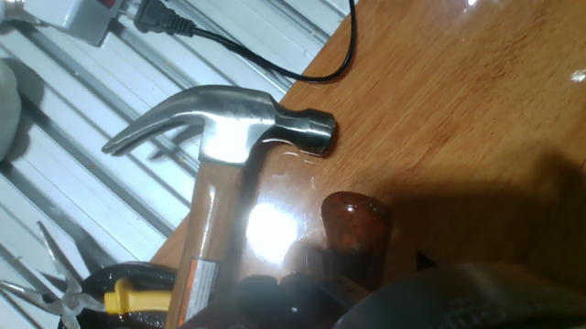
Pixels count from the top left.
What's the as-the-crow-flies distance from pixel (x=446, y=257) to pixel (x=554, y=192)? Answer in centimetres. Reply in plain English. The distance of pixel (x=446, y=257) from pixel (x=554, y=192) is about 8.6 cm.
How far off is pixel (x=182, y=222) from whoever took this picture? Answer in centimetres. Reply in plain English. The depth of pixel (x=182, y=222) is 29.9 cm.
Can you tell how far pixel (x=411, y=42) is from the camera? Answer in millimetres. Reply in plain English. The estimated depth of pixel (x=411, y=42) from the camera is 300 mm.
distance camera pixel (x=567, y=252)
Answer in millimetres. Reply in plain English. Seen from the camera, pixel (x=567, y=252) lies at a depth of 279 mm.
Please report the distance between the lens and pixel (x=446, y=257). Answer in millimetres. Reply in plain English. Along the camera's viewing axis, pixel (x=446, y=257) is 284 mm out.
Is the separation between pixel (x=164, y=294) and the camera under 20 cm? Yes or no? no
